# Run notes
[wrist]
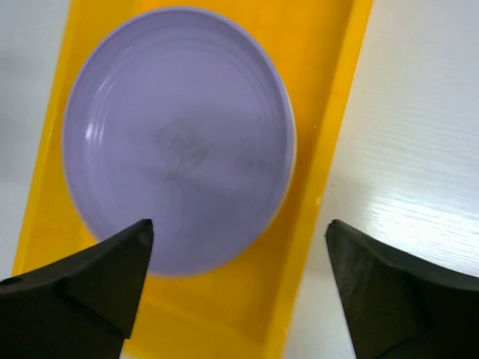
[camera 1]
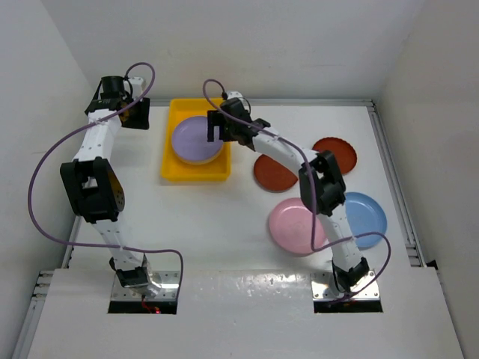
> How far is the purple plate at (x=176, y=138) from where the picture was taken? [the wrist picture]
226 mm
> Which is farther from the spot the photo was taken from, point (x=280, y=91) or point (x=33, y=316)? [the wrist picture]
point (x=280, y=91)
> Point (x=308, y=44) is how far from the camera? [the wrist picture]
252 mm
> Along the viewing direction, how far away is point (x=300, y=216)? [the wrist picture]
193 mm
